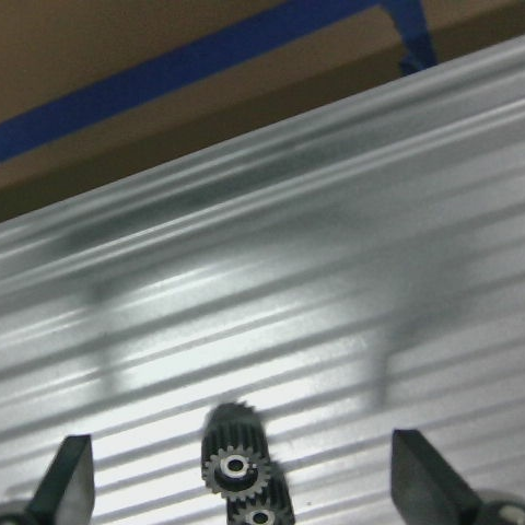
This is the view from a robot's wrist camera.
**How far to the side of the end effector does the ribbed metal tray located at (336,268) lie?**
2.7 centimeters to the right

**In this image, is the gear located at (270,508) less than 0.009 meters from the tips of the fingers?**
no

